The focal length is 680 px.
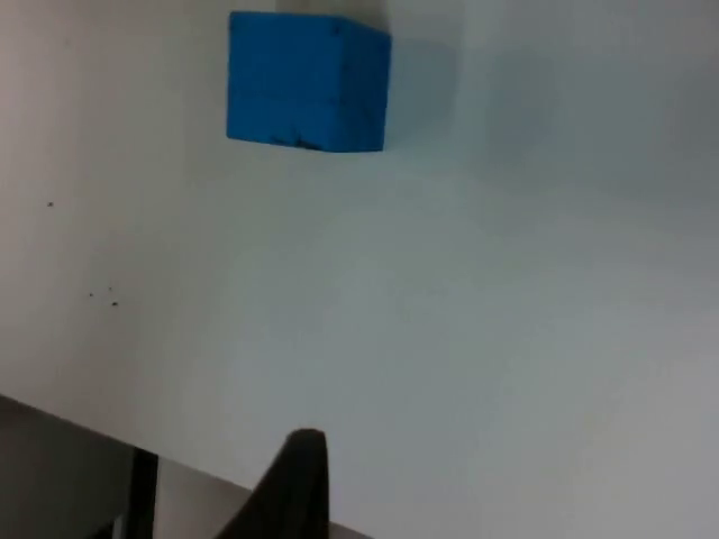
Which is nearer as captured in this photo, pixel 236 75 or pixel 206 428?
pixel 236 75

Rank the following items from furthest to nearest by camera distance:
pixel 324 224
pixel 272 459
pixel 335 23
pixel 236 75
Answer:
pixel 272 459 > pixel 324 224 > pixel 236 75 > pixel 335 23

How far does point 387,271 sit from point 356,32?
0.10m

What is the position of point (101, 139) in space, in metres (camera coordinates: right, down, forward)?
(-0.136, -0.079, 0.367)

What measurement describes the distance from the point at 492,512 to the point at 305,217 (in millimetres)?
161

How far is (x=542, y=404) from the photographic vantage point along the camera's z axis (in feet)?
0.96

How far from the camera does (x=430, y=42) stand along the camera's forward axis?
0.29m

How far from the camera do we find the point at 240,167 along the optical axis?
1.100 ft

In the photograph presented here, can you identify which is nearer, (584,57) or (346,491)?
(584,57)

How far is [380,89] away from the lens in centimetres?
29.1

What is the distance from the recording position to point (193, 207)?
350 millimetres

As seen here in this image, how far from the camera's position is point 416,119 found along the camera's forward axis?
0.30 m

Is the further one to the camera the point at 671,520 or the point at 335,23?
the point at 671,520

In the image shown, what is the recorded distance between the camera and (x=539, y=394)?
0.963 ft

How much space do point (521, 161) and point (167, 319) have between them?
0.20m

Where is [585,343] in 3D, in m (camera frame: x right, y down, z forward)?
(0.093, 0.022, 0.282)

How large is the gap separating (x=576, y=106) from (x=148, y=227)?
22.1cm

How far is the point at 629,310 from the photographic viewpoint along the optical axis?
0.896 ft

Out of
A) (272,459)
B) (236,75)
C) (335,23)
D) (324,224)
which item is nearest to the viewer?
(335,23)

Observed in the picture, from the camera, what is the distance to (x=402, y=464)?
0.33m

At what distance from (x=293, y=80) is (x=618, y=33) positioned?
0.404ft

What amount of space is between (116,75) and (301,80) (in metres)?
0.14

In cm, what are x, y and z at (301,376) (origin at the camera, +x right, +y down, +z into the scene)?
(-2.8, 4.4, 34.1)
